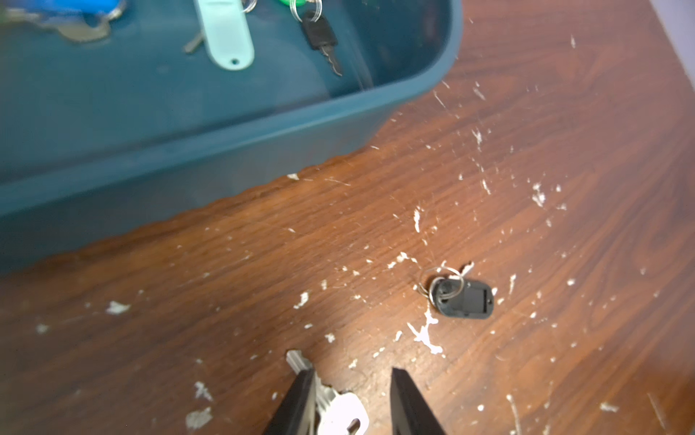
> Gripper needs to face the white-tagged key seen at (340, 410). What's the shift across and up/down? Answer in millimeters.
left by 4 millimeters / down by 43 millimeters
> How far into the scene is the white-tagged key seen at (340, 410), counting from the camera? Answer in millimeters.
about 123 millimeters
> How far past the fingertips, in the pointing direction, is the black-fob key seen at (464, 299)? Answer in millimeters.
about 61 millimeters
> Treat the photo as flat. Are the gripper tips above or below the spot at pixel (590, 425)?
above
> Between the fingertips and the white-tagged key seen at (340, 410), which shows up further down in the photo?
the white-tagged key seen at (340, 410)
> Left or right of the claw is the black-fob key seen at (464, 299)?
right
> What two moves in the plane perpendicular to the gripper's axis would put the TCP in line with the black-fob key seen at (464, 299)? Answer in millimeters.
right by 76 millimeters / down by 21 millimeters
